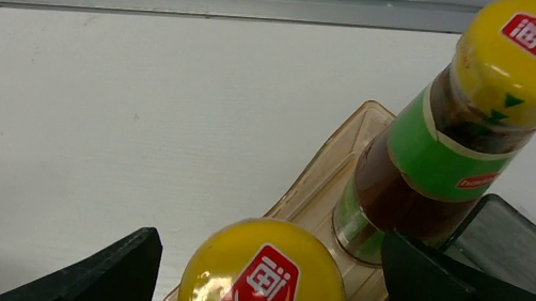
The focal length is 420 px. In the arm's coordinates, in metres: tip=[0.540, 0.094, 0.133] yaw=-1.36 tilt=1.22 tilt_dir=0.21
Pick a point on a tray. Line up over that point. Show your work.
Tray: at (320, 186)
Where the gripper would land: (271, 283)
Offset right in the picture ≈ 0.032 m
Offset up in the picture ≈ 0.058 m
Picture right, in the arm's axes = (cos(yaw), sin(yaw)) = (cos(-1.36), sin(-1.36)) = (0.209, -0.978)
Picture up, in the arm's axes = (-sin(yaw), cos(yaw)) = (0.978, 0.209)
Move = offset right × picture right + offset up × picture up = 0.032 × (0.209, -0.978) + 0.058 × (0.978, 0.209) = (0.063, -0.019) m
Target = tip + move = (0.540, 0.094) + (0.063, -0.019) = (0.603, 0.075) m
Distance to move = √(0.063² + (-0.019)²) = 0.066 m
Lined up already (within 0.02 m)? 0.066 ≥ 0.02, so no
